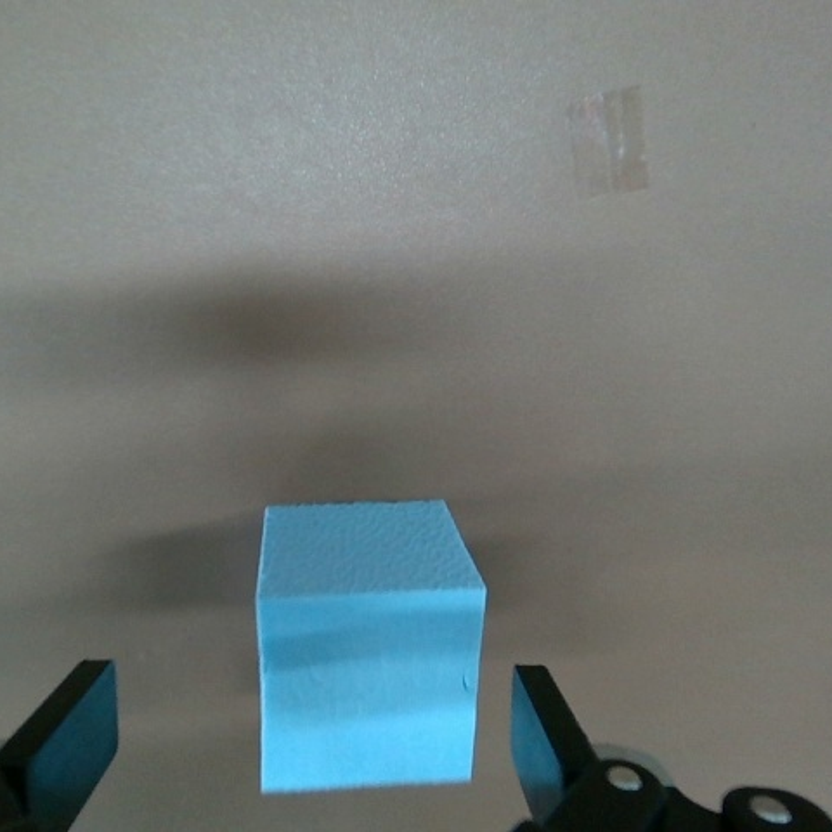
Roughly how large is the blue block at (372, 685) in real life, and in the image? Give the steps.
Actual size ≈ 8.4 cm
Endpoints: (367, 503), (376, 785)
Size in the image = sqrt((376 - 367)^2 + (785 - 503)^2) = 282 px
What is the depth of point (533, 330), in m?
0.213
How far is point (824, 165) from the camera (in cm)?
20.5
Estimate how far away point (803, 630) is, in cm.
25.5
